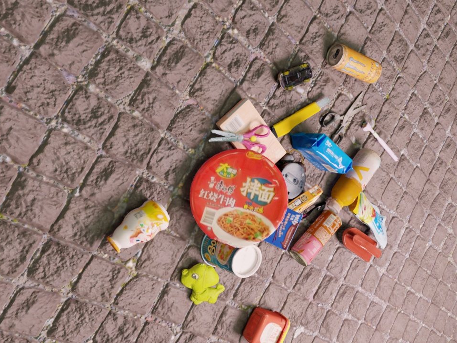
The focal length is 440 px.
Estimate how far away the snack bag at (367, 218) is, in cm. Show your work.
Edges: (352, 202), (386, 244)
Physical size ≈ 14.8 cm
Size in pixels = sqrt((386 - 352)^2 + (244 - 202)^2) = 54 px
Distance = focal length * physical size / size in pixels = 440 * 14.8 / 54 = 120.6 cm
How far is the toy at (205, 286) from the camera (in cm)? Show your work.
Edges: (193, 265), (214, 303)
Physical size ≈ 9.1 cm
Size in pixels = sqrt((214 - 193)^2 + (303 - 265)^2) = 43 px
Distance = focal length * physical size / size in pixels = 440 * 9.1 / 43 = 93.1 cm
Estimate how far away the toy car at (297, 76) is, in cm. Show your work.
Edges: (279, 84), (311, 69)
Physical size ≈ 8.0 cm
Size in pixels = sqrt((311 - 279)^2 + (84 - 69)^2) = 35 px
Distance = focal length * physical size / size in pixels = 440 * 8.0 / 35 = 100.6 cm
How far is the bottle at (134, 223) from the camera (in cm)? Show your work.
Edges: (112, 246), (165, 208)
Physical size ≈ 11.9 cm
Size in pixels = sqrt((165 - 112)^2 + (246 - 208)^2) = 65 px
Distance = focal length * physical size / size in pixels = 440 * 11.9 / 65 = 80.6 cm
